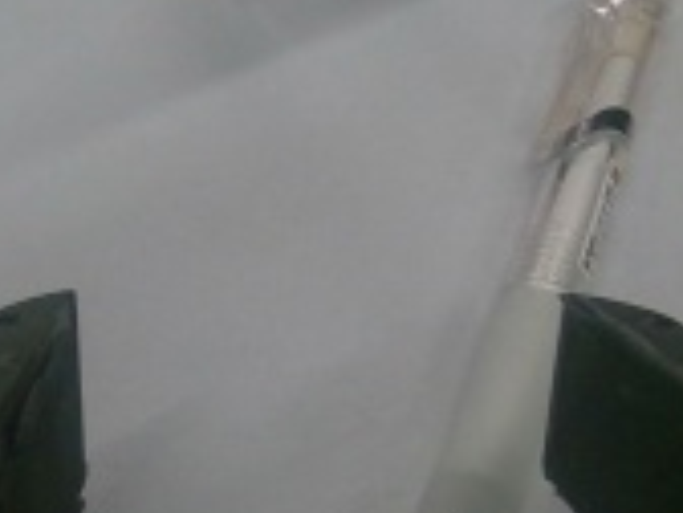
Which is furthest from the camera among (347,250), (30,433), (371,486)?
(347,250)

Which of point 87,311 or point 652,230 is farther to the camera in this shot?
point 652,230

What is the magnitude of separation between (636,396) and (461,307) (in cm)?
5.4

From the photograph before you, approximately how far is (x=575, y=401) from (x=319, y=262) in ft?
0.178

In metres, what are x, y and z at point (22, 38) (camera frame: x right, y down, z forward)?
(-0.059, -0.040, 0.161)

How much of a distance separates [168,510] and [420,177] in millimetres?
72

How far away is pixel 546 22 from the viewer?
0.606 ft

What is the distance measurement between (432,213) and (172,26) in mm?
63

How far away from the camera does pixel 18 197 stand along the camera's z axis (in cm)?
13.8

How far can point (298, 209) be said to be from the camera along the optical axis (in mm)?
144

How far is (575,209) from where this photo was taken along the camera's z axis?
6.01 inches

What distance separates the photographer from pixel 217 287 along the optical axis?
0.434ft

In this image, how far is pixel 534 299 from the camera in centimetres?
14.0

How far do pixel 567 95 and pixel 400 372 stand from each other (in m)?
0.071

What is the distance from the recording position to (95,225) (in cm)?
13.6

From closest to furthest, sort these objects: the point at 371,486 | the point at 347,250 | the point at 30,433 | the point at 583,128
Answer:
1. the point at 30,433
2. the point at 371,486
3. the point at 347,250
4. the point at 583,128

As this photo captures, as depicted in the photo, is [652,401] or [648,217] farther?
[648,217]

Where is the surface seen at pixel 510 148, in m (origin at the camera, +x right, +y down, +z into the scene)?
(0.028, -0.018, 0.160)

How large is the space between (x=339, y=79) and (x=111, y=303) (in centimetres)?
6.4

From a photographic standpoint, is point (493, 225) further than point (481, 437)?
Yes

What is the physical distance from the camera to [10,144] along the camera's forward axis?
5.69 inches

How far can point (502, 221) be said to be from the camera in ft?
0.489

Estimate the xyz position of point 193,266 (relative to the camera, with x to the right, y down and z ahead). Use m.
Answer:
(-0.023, 0.002, 0.134)
